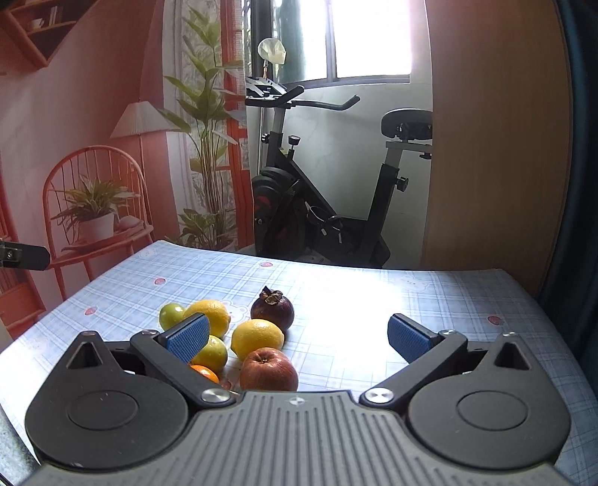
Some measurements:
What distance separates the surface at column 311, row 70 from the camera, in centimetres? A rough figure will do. It's 145 centimetres away.
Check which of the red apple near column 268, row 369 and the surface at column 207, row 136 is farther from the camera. It would be the surface at column 207, row 136.
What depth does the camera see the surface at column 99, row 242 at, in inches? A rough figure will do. The camera is 33 inches from the surface at column 99, row 242.
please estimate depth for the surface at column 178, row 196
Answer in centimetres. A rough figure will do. 105 centimetres, roughly.
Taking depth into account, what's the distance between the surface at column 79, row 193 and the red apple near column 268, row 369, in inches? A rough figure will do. roughly 36 inches
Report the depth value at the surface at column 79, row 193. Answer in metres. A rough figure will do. About 0.73 metres from the camera.
